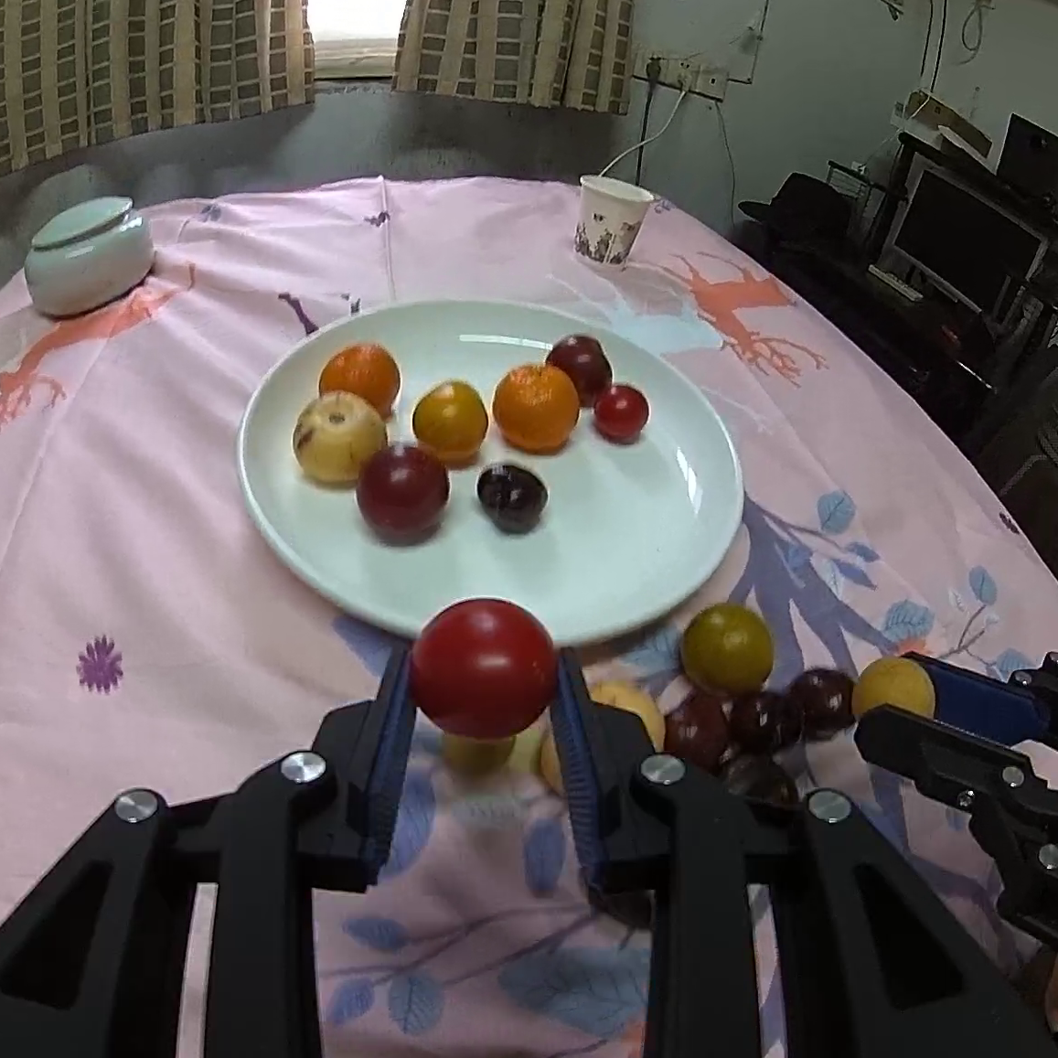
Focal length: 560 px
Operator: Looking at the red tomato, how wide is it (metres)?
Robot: around 0.030 meters
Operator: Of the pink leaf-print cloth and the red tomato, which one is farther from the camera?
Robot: the pink leaf-print cloth
